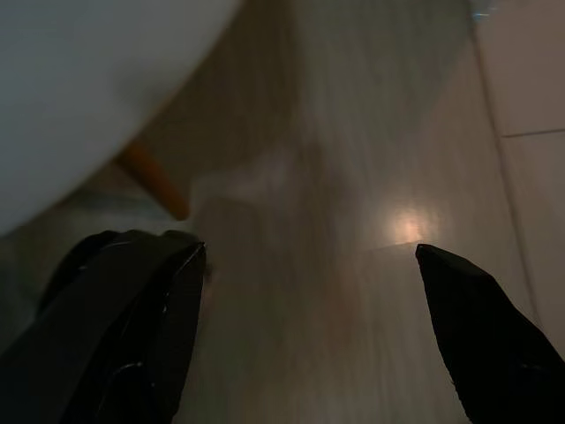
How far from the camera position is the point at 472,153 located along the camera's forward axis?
23.73 inches

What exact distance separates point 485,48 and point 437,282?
0.746 metres

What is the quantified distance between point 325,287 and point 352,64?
0.354m

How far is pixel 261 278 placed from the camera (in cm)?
46.2

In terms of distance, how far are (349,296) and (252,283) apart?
13.6 cm

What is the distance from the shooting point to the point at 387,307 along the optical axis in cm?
49.9

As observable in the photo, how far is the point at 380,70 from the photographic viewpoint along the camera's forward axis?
1.937ft

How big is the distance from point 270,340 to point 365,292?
14.6 centimetres

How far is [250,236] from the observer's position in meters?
0.469

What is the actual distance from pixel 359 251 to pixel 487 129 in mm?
342

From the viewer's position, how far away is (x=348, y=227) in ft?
1.673

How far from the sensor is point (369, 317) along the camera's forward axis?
0.490 metres

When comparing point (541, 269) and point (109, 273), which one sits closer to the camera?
point (109, 273)

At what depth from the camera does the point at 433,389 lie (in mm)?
492

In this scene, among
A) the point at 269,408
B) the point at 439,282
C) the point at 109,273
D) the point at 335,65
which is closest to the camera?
the point at 109,273

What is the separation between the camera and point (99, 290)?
0.226 ft

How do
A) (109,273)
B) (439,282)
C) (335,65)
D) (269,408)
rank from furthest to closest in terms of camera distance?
1. (335,65)
2. (269,408)
3. (439,282)
4. (109,273)

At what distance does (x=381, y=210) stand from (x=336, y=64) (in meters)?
0.240

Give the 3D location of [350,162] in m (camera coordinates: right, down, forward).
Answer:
(0.102, -0.067, 0.535)

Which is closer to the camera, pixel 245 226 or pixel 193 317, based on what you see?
pixel 193 317

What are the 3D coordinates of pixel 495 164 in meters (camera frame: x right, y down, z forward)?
(0.365, -0.073, 0.611)

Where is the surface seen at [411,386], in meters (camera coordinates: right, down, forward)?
(0.175, 0.242, 0.483)
